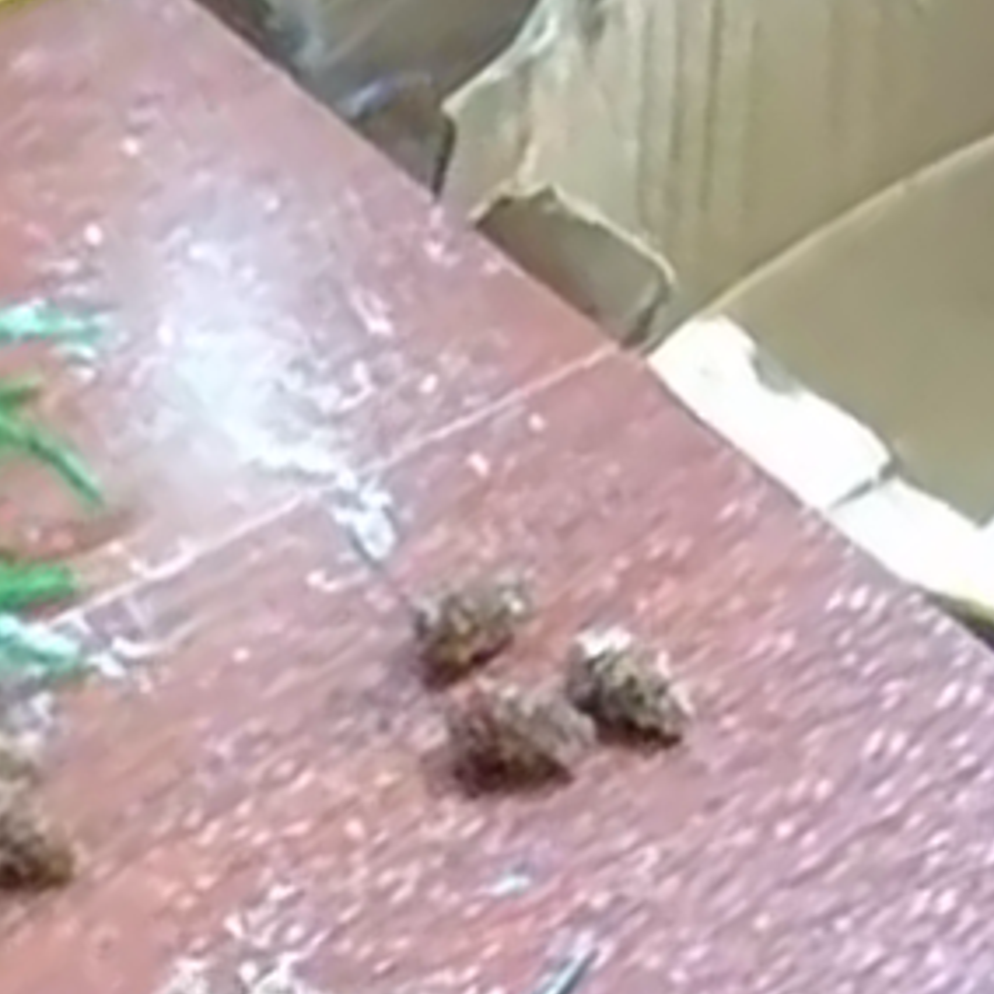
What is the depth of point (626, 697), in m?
0.601
